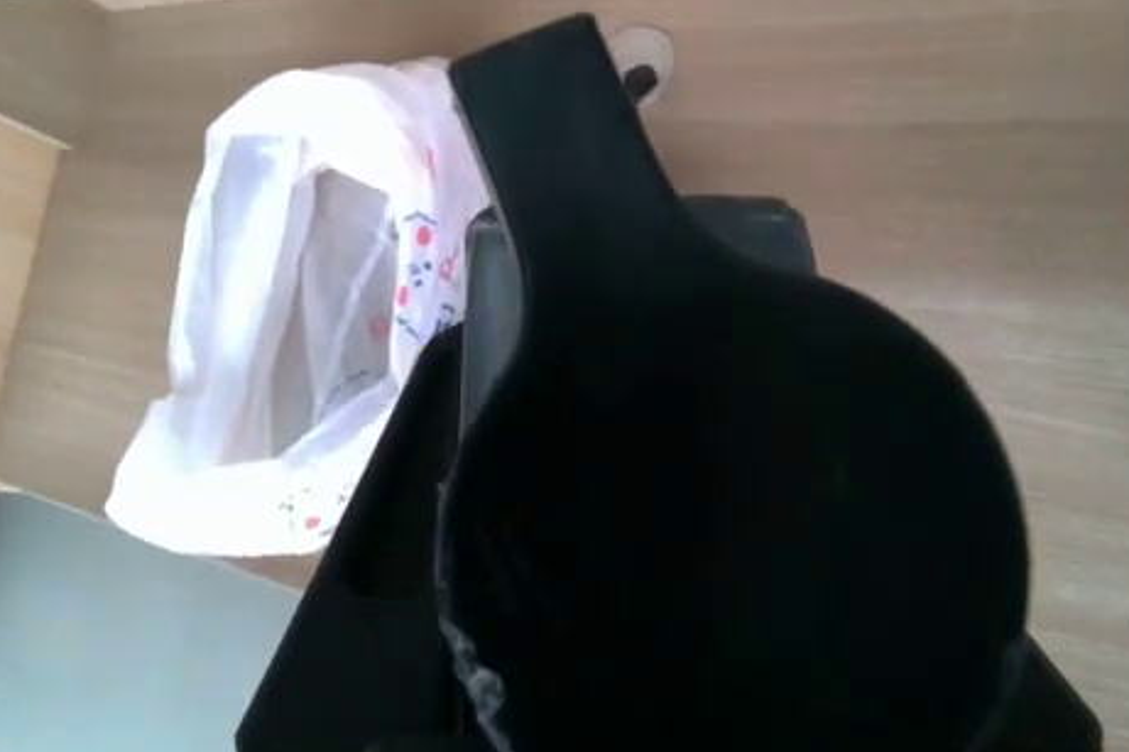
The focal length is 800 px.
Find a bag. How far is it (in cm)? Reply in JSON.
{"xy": [224, 447], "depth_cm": 57.7}
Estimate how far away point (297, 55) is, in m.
0.678
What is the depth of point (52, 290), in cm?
75.3
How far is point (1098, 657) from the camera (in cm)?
36.6
